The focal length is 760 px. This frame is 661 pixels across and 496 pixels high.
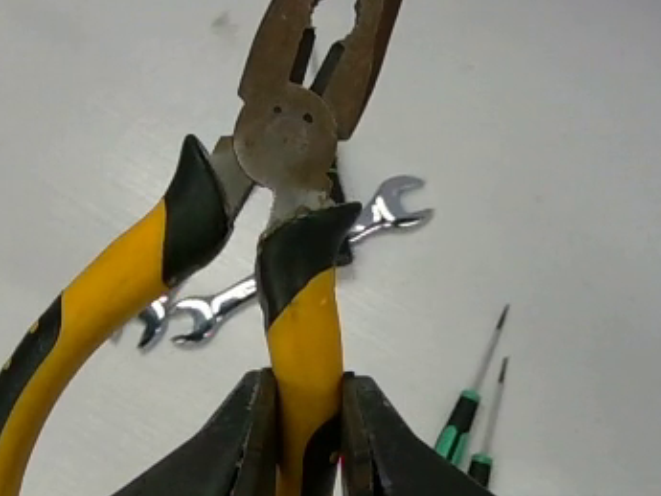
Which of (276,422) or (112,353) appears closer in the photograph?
(276,422)

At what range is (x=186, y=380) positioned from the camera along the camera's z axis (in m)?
0.365

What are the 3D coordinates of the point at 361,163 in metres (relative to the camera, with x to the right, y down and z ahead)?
(0.016, -0.044, 0.401)

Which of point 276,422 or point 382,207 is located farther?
point 382,207

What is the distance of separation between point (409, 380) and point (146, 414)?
0.420 ft

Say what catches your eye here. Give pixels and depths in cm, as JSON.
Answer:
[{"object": "long-nose pliers", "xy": [311, 154], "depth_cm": 13.3}]

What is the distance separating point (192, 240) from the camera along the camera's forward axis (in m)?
0.136

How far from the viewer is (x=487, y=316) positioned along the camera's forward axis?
371 mm

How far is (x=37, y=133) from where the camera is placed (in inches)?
16.34

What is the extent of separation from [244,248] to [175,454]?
0.962 ft

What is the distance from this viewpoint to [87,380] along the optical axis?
36.7 centimetres

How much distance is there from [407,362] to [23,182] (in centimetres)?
22.6

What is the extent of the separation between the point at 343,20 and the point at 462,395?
21.9 cm

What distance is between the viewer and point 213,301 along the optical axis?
1.237ft

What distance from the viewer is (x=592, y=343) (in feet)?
1.196

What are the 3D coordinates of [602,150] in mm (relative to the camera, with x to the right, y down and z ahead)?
(142, -51, 400)

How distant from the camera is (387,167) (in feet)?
1.314

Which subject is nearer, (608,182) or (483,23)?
(608,182)
